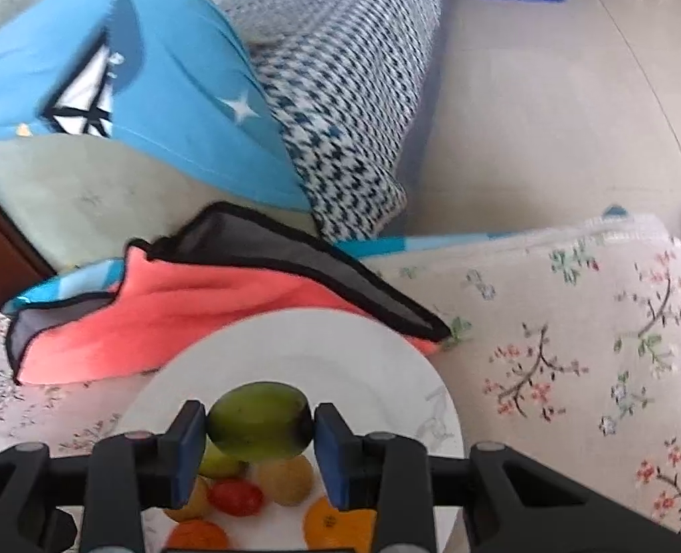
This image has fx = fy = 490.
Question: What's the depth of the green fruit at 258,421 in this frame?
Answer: 13.2 centimetres

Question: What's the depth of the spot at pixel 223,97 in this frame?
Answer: 31.0 centimetres

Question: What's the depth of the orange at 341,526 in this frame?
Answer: 18.6 centimetres

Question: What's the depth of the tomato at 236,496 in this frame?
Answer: 22.0 centimetres

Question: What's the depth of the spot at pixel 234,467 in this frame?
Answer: 23.0 centimetres

